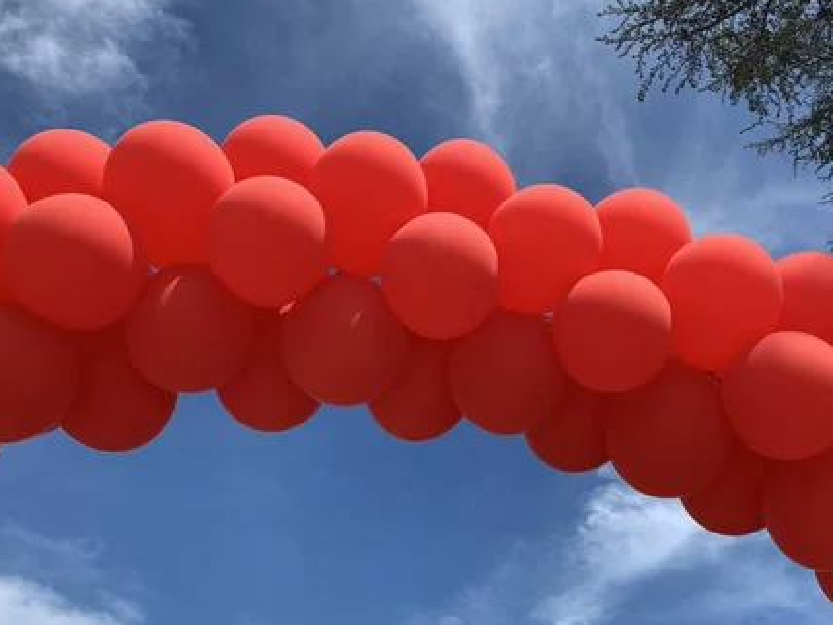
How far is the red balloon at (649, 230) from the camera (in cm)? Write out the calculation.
Edges: (602, 234), (691, 234)
Physical span: about 27.1 cm
Span in pixels = 691 - 602 = 89 px
Focal length: about 1030 px
Depth = focal length * physical span / span in pixels = 1030 * 27.1 / 89 = 313.6 cm
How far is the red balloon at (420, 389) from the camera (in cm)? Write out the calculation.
Edges: (416, 337), (416, 442)
Physical span: about 32.2 cm
Span in pixels = 442 - 337 = 105 px
Depth = focal length * physical span / span in pixels = 1030 * 32.2 / 105 = 315.9 cm
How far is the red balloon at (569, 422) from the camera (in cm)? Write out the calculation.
Edges: (569, 382), (569, 472)
Physical span: about 28.2 cm
Span in pixels = 472 - 382 = 90 px
Depth = focal length * physical span / span in pixels = 1030 * 28.2 / 90 = 322.7 cm
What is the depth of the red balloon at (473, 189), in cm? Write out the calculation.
Edges: (426, 183), (515, 183)
Physical span: about 27.0 cm
Span in pixels = 515 - 426 = 89 px
Depth = focal length * physical span / span in pixels = 1030 * 27.0 / 89 = 312.5 cm
